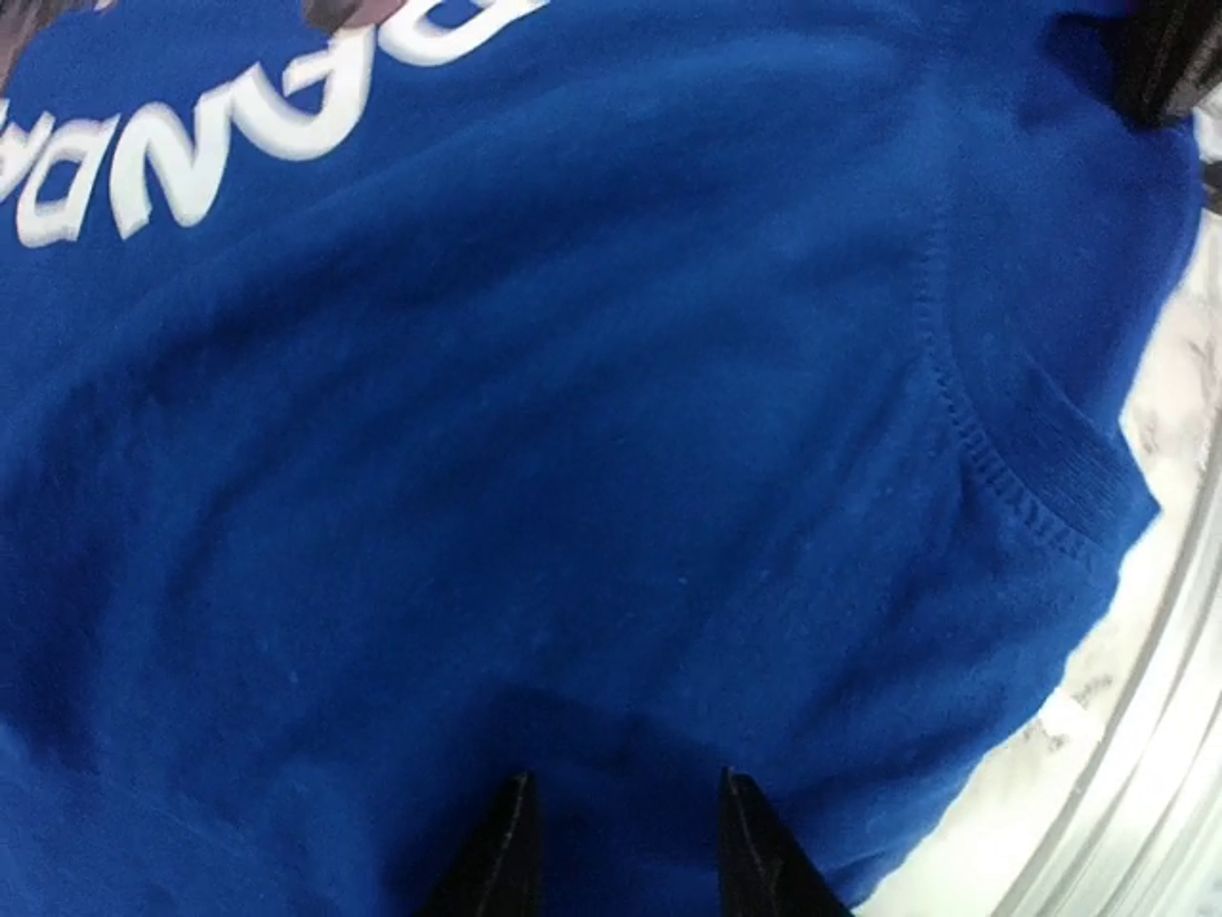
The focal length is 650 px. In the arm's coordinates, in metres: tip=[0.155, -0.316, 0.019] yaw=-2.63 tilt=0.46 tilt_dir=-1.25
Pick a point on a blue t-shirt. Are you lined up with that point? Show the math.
Blue t-shirt: pixel (541, 386)
Going straight down, the gripper lands at: (627, 798)
Offset right in the picture ~ -0.013 m
Offset up in the picture ~ 0.066 m
Picture right, in the arm's axes = (cos(yaw), sin(yaw)) = (cos(-2.63), sin(-2.63)) = (-0.872, -0.490)
Picture up, in the arm's axes = (-sin(yaw), cos(yaw)) = (0.490, -0.872)
Move = offset right * picture right + offset up * picture up = -0.013 * (-0.872, -0.490) + 0.066 * (0.490, -0.872) = (0.044, -0.051) m
Target = tip + move = (0.155, -0.316) + (0.044, -0.051) = (0.199, -0.367) m
Length of the move = sqrt(0.044**2 + (-0.051)**2) = 0.067 m
Lined up (within 0.02 m)? 0.067 >= 0.02, so no
